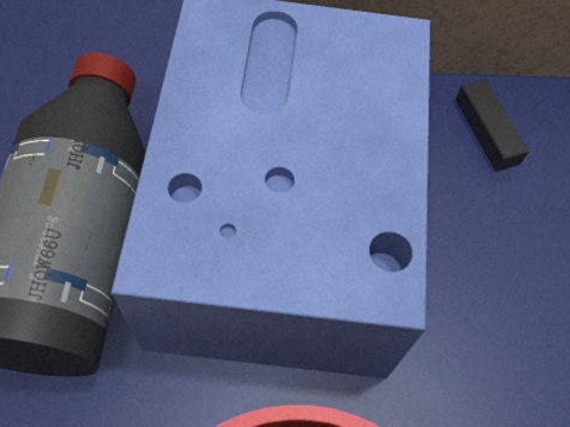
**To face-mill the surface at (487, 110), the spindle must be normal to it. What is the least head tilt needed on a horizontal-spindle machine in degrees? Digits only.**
90

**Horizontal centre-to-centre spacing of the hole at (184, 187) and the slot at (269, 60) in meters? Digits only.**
0.071

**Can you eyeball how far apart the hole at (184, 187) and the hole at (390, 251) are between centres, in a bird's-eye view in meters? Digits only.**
0.082

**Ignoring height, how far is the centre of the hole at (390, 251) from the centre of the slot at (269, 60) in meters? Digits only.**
0.100

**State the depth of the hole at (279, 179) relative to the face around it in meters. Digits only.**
0.007

